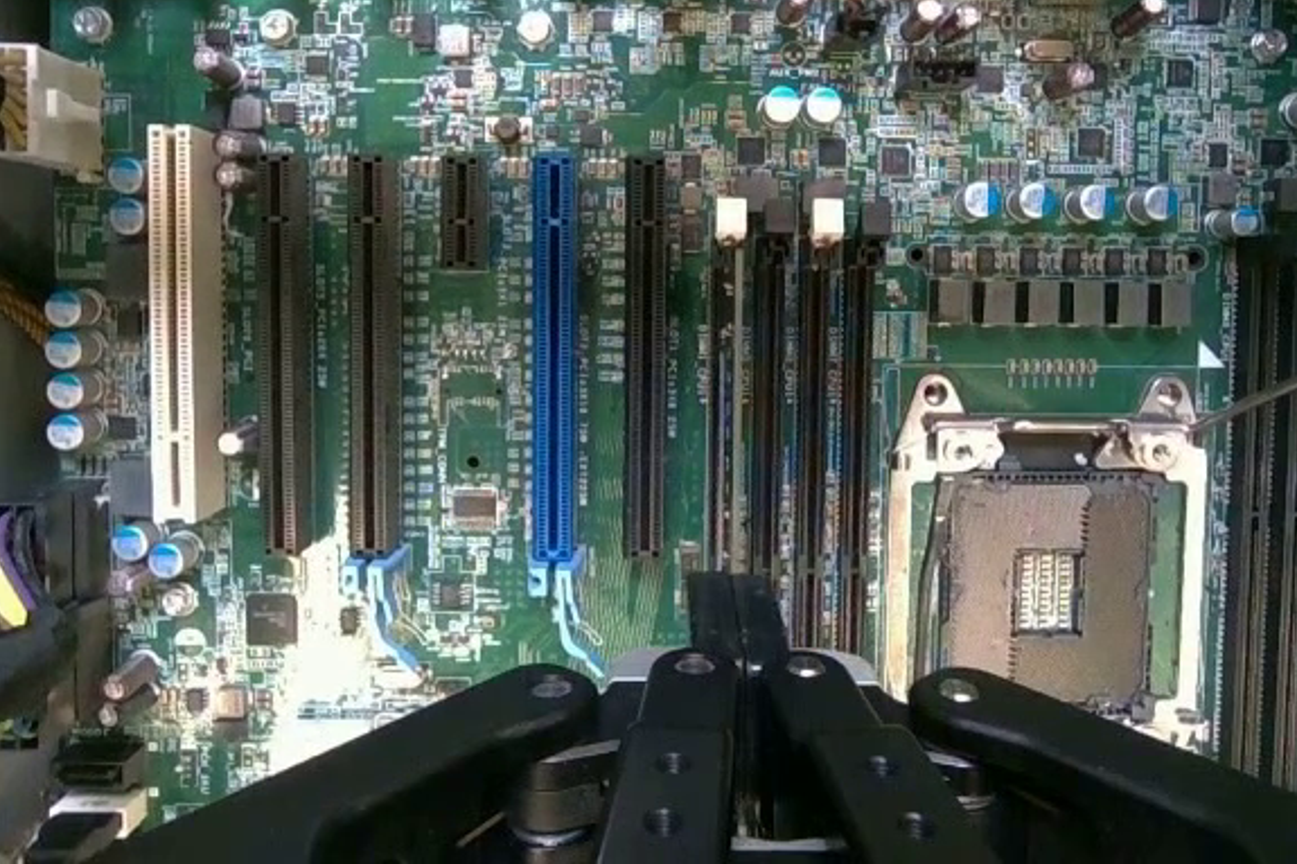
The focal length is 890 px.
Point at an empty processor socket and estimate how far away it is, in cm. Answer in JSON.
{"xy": [1045, 583], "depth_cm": 20.8}
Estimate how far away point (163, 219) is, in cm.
18.8
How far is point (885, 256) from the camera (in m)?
0.19
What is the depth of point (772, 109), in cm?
19.7
